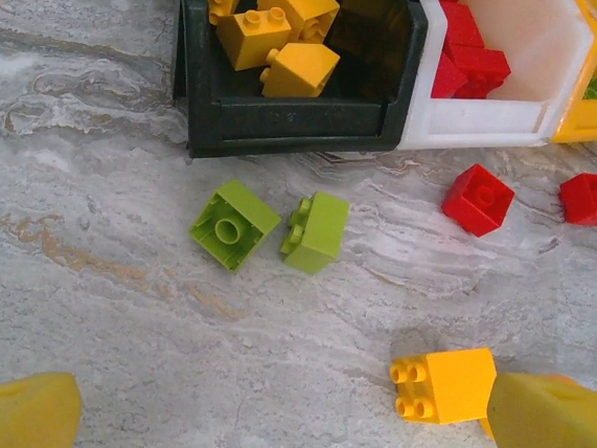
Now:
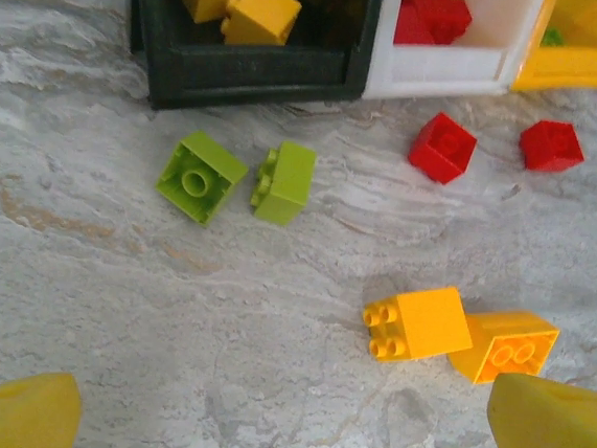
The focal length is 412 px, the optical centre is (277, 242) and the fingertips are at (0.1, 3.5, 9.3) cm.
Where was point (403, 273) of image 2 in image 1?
[433, 327]
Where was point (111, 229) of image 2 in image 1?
[143, 272]
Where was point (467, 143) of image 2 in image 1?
[504, 196]
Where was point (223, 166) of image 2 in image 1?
[255, 216]
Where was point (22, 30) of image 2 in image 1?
[74, 77]
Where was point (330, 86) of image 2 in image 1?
[366, 137]
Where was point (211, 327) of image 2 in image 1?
[236, 375]
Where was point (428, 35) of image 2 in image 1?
[465, 87]
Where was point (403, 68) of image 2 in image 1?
[439, 120]
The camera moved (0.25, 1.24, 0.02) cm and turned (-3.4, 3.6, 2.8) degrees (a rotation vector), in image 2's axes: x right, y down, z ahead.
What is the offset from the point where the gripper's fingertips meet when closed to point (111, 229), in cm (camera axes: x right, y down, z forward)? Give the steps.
Same point in image 1: (143, 272)
Lens distortion: small
With the camera's turn undone = (143, 272) rotated by (3.4, -3.6, -2.8) degrees = (115, 255)
Parallax in y = 255 - 229 = 26 px
Pixels from centre = 255 - 242 = 13 px
Depth = (focal length * move down - pixels from centre * move ahead) / parallax = (412 * 1.24 - 13 * 0.02) / 26 = (510.88 - 0.26) / 26 = 510.62 / 26 = 19.6 cm
Right of the camera = (x - centre x) * depth / focal length = (111 - 277) * 19.6 / 412 = -7.9 cm
Down from the camera = (y - centre y) * depth / focal length = (229 - 242) * 19.6 / 412 = -0.6 cm
Offset = (right, down, depth) - fingertips = (-7.9, -0.6, 19.6) - (0.1, 3.5, 9.3) = (-8.0, -4.1, 10.3) cm
Between the fingers? no
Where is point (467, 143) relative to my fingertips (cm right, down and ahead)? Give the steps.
Same point in image 1: (504, 196)
Lens distortion: small
With the camera's turn undone = (504, 196) rotated by (3.4, -3.6, -2.8) degrees = (470, 163)
Parallax in y = 163 - 143 = 20 px
Pixels from centre = 163 - 242 = -79 px
Depth = (focal length * move down - pixels from centre * move ahead) / parallax = (412 * 1.24 - (-79) * 0.02) / 20 = (510.88 - (-1.58)) / 20 = 512.46 / 20 = 25.6 cm
Right of the camera = (x - centre x) * depth / focal length = (467 - 277) * 25.6 / 412 = 11.8 cm
Down from the camera = (y - centre y) * depth / focal length = (143 - 242) * 25.6 / 412 = -6.2 cm
Offset = (right, down, depth) - fingertips = (11.8, -6.2, 25.6) - (0.1, 3.5, 9.3) = (11.7, -9.7, 16.3) cm
Between the fingers? no
